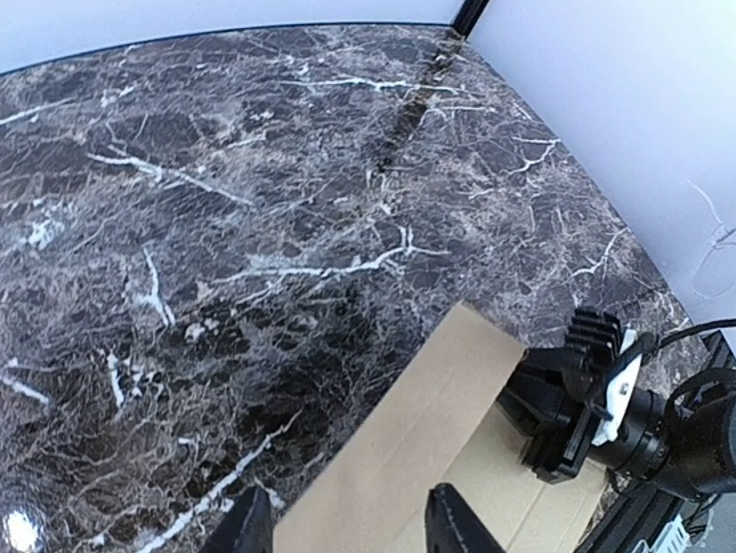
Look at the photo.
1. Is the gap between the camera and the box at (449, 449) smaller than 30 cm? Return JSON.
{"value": true}
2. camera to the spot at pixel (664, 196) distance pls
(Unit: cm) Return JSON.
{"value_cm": 61.9}
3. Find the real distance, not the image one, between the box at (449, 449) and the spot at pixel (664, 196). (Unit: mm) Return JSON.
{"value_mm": 628}
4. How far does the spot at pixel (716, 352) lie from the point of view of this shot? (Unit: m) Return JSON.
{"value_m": 0.565}
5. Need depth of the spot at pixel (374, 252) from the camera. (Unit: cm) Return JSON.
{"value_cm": 42.1}
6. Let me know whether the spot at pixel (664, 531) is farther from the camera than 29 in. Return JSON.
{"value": false}
